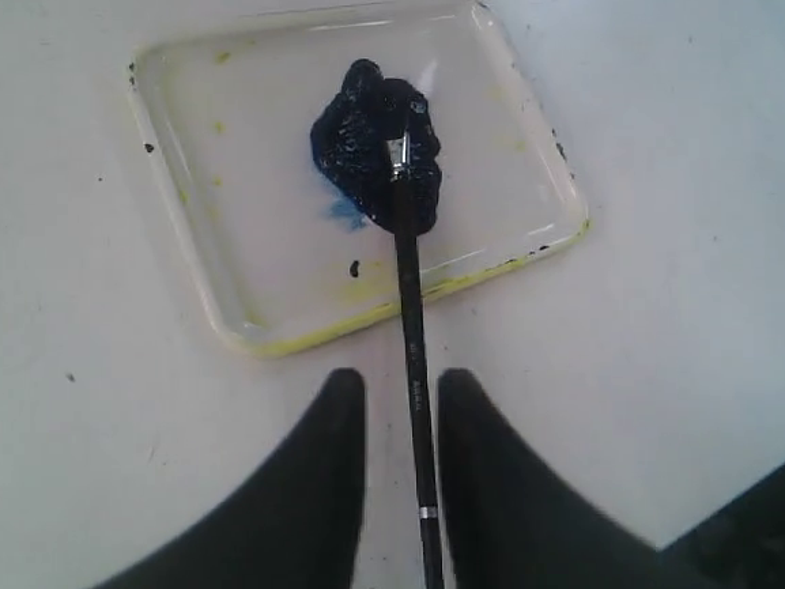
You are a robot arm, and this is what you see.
Fingertips to the brush handle, what's the distance (meters)? No need to be exact.

0.27

